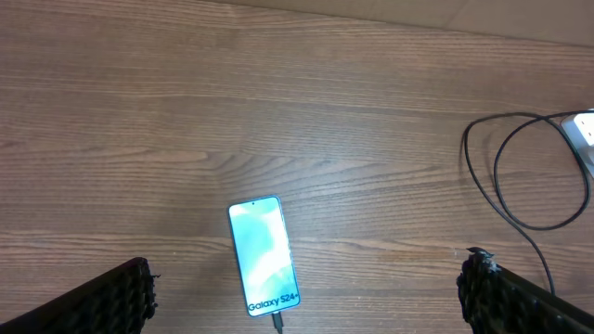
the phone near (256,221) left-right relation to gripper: Left.
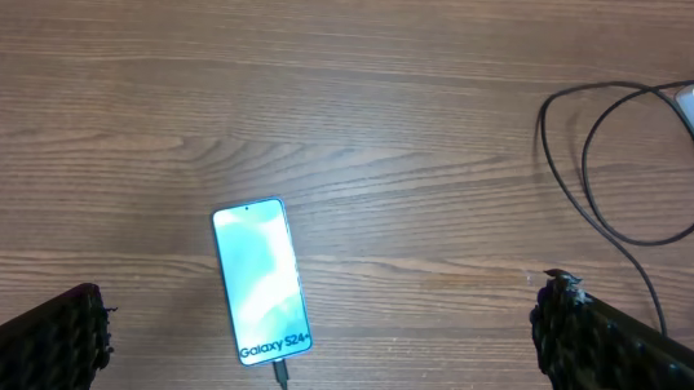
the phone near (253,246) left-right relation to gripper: Left.
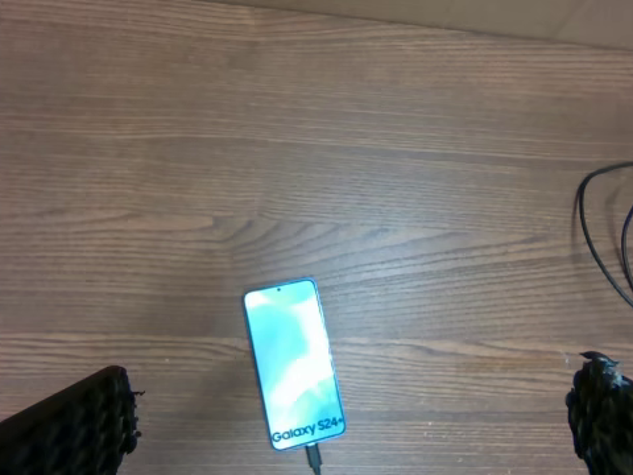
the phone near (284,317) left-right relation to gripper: Left.
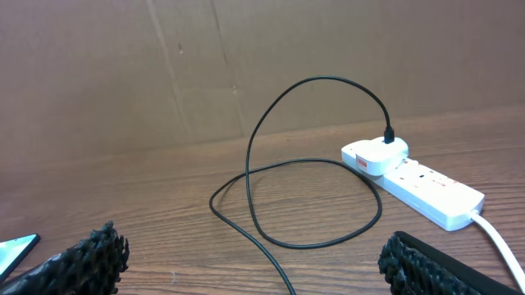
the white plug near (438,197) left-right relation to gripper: Right.
